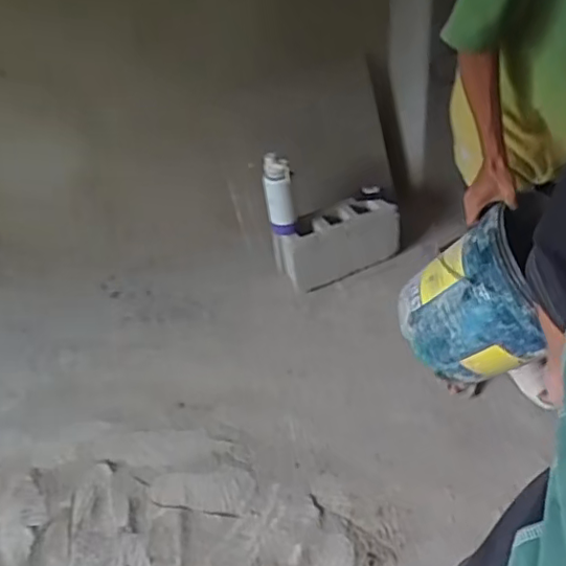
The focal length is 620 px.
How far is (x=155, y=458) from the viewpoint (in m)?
1.61

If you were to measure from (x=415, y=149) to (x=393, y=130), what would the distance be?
0.20 m

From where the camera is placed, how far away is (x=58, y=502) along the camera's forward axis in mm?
1546

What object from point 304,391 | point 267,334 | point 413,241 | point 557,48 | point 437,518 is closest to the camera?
point 557,48

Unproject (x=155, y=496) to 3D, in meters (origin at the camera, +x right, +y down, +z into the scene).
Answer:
(-0.316, 0.528, 1.538)

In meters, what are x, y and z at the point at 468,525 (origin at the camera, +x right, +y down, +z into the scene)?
(0.414, 0.543, 1.392)

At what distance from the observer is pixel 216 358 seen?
1898 millimetres

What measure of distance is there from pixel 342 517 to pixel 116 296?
981mm

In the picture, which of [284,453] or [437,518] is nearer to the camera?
[437,518]

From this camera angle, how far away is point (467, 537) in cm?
137.7

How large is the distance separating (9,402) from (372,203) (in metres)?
1.21

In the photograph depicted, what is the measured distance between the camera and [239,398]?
5.815ft

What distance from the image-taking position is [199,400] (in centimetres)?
181.5

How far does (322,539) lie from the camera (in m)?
1.42

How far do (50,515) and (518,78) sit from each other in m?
1.41

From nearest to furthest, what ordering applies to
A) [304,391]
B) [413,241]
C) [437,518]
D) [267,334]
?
1. [437,518]
2. [304,391]
3. [267,334]
4. [413,241]

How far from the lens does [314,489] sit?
1.50 meters

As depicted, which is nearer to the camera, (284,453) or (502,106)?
(502,106)

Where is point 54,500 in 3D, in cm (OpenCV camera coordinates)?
(-56.9, 54.3, 155.0)

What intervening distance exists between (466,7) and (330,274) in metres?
1.07

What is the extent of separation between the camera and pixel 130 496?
1.55 m

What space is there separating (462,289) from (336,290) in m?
0.88

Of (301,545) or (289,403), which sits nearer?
(301,545)
